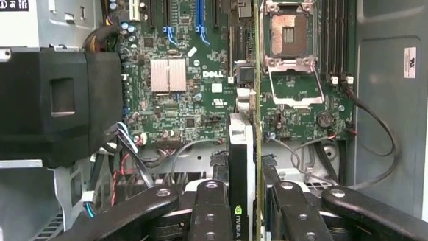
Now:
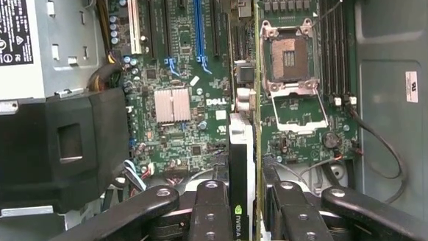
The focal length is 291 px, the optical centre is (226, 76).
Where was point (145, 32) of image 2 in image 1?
[145, 0]
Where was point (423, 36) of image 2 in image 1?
[425, 11]
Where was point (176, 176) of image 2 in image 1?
[169, 147]
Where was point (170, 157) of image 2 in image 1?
[163, 128]
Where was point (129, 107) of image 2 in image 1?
[125, 75]
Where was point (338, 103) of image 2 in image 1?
[335, 82]
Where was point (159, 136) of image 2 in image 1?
[154, 106]
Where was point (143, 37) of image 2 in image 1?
[142, 4]
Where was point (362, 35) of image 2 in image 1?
[362, 15]
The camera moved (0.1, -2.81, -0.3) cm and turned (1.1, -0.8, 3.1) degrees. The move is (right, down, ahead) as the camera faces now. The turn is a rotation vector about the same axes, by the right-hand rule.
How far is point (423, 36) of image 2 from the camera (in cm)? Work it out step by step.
In image 1: (425, 11)
Lens distortion: small
Without the rotation = (425, 11) rotated by (-1.1, 0.8, -3.1) degrees = (426, 5)
Parallax in y = 5 - 36 = -31 px
Pixels from centre = 5 - 76 = -71 px
Depth = (focal length * move down - pixels from centre * move ahead) / parallax = (291 * (-2.81) - (-71) * (-0.3)) / (-31) = (-817.71 - 21.3) / (-31) = -839.01 / (-31) = 27.1 cm
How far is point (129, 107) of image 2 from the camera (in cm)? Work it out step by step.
In image 1: (125, 75)
Lens distortion: small
Without the rotation = (125, 75) rotated by (-1.1, 0.8, -3.1) degrees = (130, 86)
Parallax in y = 86 - 107 = -21 px
Pixels from centre = 86 - 76 = 10 px
Depth = (focal length * move down - pixels from centre * move ahead) / parallax = (291 * (-2.81) - 10 * (-0.3)) / (-21) = (-817.71 - (-3)) / (-21) = -814.71 / (-21) = 38.8 cm
